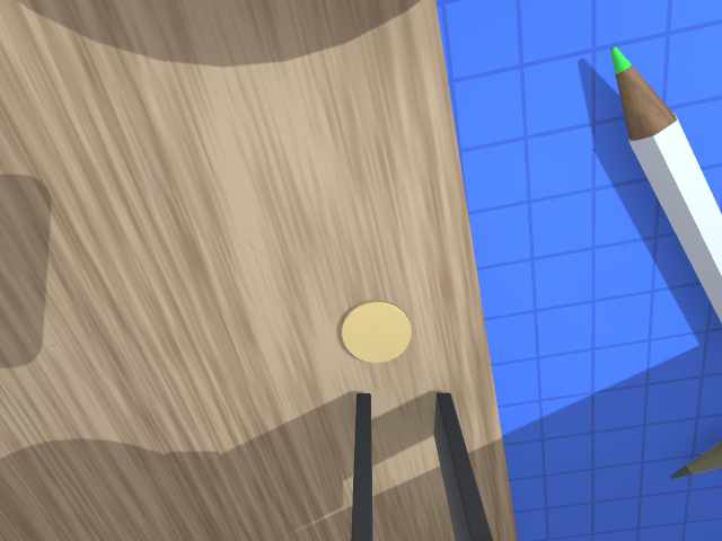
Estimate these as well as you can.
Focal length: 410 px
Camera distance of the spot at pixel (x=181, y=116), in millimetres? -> Somewhere near 98 millimetres.
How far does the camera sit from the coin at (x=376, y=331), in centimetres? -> Roughly 11.6 centimetres from the viewpoint.
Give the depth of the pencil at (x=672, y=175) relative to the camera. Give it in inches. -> That's 3.6 inches.
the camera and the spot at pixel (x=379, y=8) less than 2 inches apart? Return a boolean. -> false
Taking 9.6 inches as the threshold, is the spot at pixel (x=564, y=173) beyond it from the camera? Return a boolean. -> false
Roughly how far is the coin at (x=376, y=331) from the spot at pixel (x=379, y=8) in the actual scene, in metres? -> 0.079 metres
